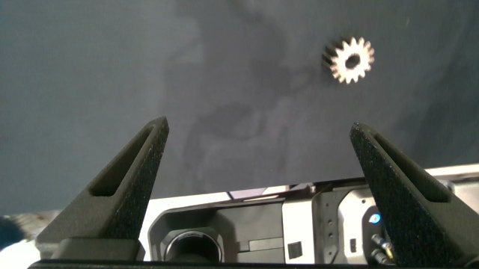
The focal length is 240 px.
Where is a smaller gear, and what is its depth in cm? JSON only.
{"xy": [348, 57], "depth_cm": 23.9}
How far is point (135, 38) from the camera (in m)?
0.223
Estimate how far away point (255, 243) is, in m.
0.415
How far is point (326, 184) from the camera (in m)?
0.448
